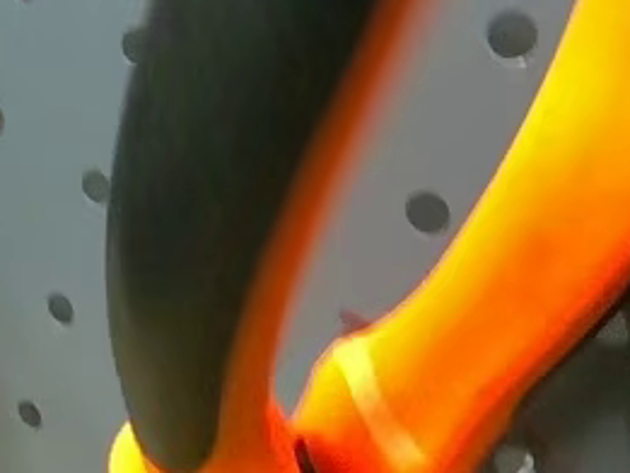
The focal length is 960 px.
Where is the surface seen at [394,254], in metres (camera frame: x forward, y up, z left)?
(0.120, -0.002, -0.009)

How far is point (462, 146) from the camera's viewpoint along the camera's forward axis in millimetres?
113

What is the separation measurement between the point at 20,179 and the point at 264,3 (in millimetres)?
97

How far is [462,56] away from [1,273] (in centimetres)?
8.5

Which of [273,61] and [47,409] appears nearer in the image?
[273,61]

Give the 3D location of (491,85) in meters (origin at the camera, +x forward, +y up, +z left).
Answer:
(0.110, 0.017, -0.019)

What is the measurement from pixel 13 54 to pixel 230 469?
77 millimetres

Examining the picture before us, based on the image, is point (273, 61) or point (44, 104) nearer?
point (273, 61)

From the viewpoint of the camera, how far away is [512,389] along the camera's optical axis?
97 mm

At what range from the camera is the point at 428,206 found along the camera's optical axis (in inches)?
4.60

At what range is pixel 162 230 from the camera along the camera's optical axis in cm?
6.7

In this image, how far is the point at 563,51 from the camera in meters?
0.084

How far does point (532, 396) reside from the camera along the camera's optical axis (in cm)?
10.7

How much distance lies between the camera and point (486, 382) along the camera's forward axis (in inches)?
3.80

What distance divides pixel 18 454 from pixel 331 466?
0.082 m

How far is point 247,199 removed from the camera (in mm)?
65

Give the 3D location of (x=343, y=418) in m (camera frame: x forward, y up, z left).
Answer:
(0.103, -0.019, -0.003)

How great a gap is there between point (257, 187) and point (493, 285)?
0.036 metres

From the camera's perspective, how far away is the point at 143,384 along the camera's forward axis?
8.2cm

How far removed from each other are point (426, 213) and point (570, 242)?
0.029 metres
